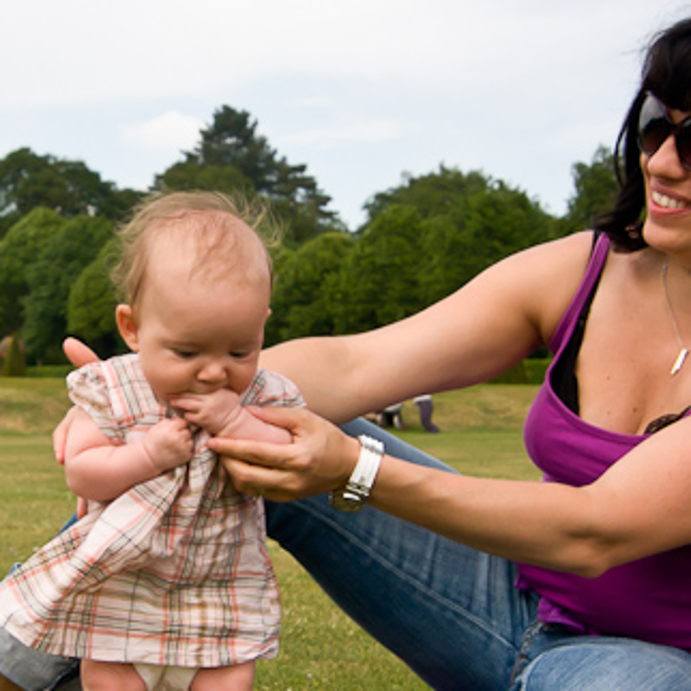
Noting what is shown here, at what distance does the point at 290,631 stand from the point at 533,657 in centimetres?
350

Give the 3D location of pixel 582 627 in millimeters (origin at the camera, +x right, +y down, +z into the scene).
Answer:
(668, 796, 3704)

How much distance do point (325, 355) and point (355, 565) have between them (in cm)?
63

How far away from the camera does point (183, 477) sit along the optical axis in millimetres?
3461

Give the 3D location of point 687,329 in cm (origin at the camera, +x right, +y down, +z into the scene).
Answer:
(92, -4, 361)

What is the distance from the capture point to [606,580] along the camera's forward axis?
357 cm

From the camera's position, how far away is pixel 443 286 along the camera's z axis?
56.1m

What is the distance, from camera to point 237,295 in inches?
130

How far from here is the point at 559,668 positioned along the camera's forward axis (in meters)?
3.37

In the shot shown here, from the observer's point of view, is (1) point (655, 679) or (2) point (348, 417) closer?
(1) point (655, 679)

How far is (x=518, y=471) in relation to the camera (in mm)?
19564

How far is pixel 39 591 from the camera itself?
3.60 m

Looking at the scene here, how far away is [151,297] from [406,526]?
3.54 ft

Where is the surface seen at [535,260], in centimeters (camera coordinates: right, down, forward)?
(57, -25, 404)

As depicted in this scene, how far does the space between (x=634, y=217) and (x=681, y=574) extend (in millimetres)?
1043

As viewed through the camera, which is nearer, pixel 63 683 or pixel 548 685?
pixel 548 685

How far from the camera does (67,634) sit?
357 cm

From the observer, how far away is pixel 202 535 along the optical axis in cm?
353

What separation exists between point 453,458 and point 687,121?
20.3 metres

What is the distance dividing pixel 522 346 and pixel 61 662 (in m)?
1.75

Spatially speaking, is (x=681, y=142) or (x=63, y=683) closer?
(x=681, y=142)
